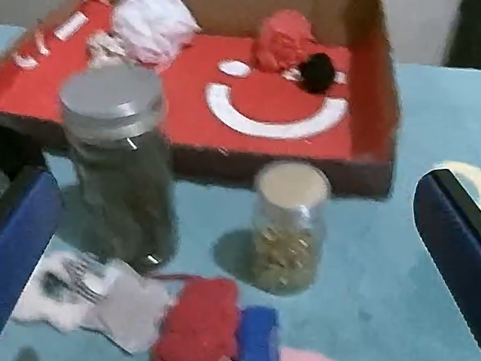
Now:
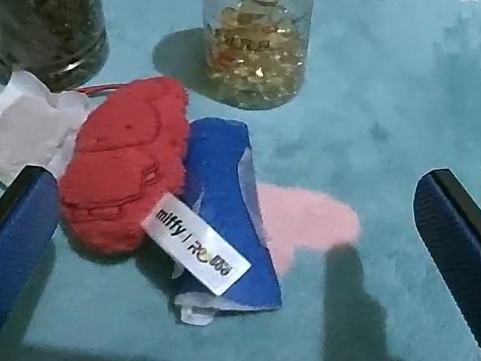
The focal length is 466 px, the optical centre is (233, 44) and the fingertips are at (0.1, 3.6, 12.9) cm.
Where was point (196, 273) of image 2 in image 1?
out of view
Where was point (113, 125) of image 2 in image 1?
[190, 316]
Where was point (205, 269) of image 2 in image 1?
out of view
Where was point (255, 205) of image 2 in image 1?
out of view
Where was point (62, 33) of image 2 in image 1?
[151, 241]
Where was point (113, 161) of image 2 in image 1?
[190, 337]
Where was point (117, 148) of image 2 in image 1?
[193, 330]
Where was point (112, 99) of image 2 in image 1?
[188, 295]
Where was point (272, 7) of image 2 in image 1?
[298, 229]
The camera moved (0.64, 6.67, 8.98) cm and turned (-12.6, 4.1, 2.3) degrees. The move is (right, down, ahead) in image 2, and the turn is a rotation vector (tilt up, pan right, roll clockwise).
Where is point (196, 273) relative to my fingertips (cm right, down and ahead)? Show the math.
Same point in image 1: out of view, so can't triangulate
Depth ≈ 11.0 cm
Right of the camera ≈ -1.0 cm
Down from the camera ≈ 5.9 cm
Offset = (right, down, depth) − fingertips = (-1.0, 5.9, 11.0) − (0.1, 3.6, 12.9) = (-1.1, 2.3, -1.9) cm
Between the fingers? maybe
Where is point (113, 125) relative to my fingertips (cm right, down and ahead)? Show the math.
Same point in image 1: (190, 316)
Lens distortion: too large to triangulate
Depth ≈ 14.6 cm
Right of the camera ≈ -3.9 cm
Down from the camera ≈ 2.6 cm
Offset = (right, down, depth) − fingertips = (-3.9, 2.6, 14.6) − (0.1, 3.6, 12.9) = (-4.0, -1.0, 1.7) cm
Between the fingers? no
